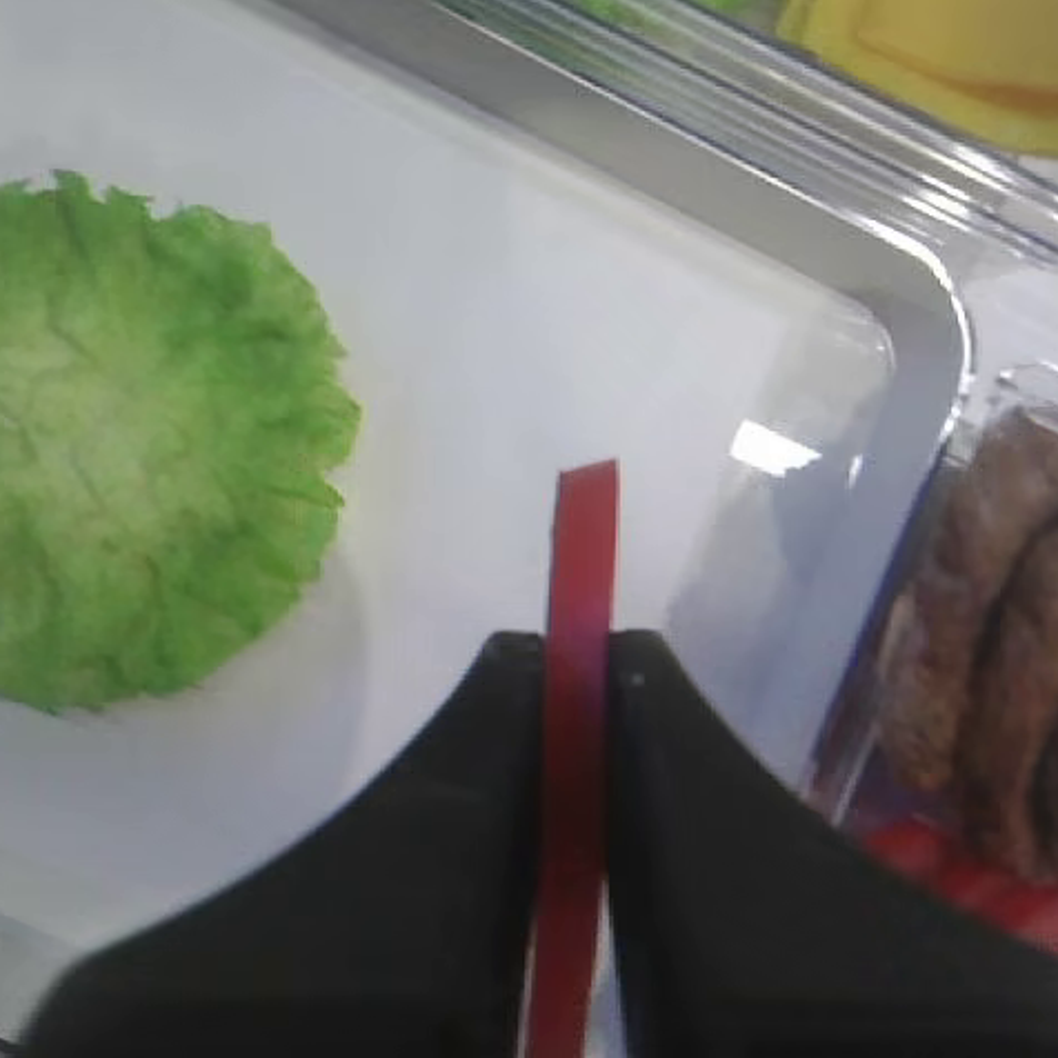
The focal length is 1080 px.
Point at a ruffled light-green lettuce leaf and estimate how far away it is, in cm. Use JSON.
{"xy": [112, 418], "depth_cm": 24.7}
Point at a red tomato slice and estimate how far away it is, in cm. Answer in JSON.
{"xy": [916, 847], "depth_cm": 24.5}
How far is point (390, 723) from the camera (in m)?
0.271
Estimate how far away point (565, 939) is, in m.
0.123
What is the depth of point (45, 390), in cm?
24.5
